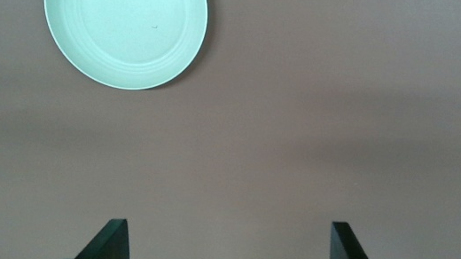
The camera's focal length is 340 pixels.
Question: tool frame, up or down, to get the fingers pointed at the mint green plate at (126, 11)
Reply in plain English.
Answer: For pointing at the mint green plate at (126, 11), the required vertical shift in the tool frame is up.

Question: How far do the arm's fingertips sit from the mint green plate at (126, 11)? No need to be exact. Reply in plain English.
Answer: Measured at the fingertips, my distance to the mint green plate at (126, 11) is 0.42m.

